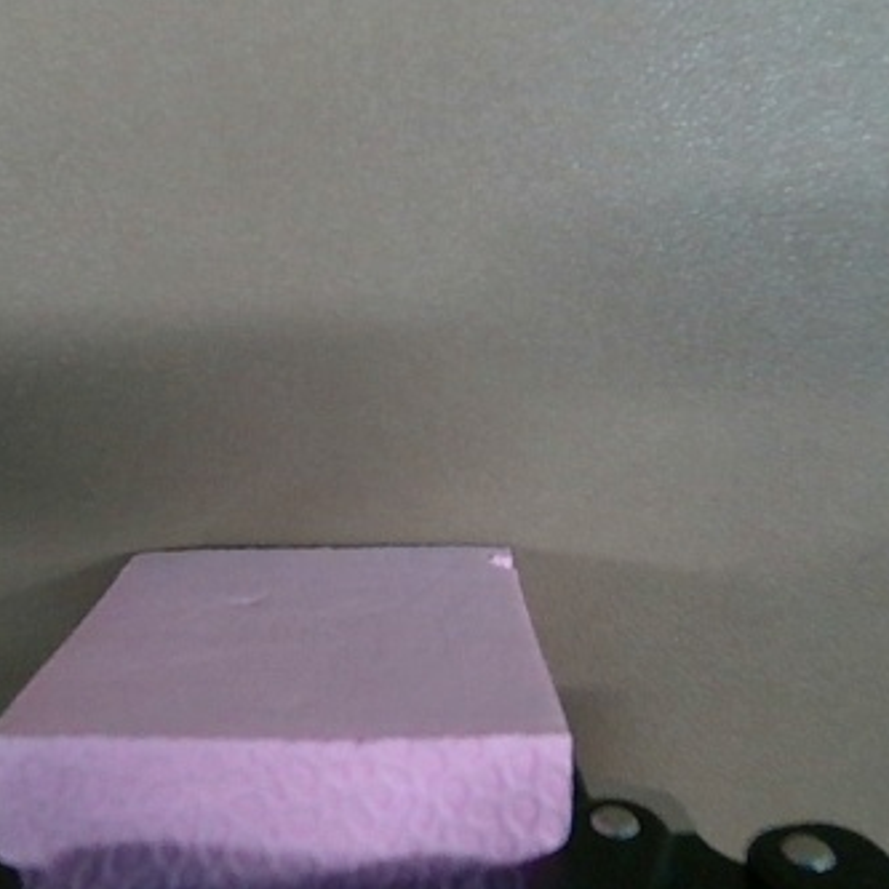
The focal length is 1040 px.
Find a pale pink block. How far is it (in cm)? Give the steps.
Location: (316, 706)
Endpoints: (9, 707), (559, 707)
Apparent size = 559 - 9 = 550 px
True size ≈ 5.9 cm
Distance from the camera = focal length * true size / apparent size = 1040 * 5.9 / 550 = 11.2 cm
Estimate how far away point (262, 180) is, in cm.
16.2
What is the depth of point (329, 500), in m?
0.166
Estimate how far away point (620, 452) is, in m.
0.162
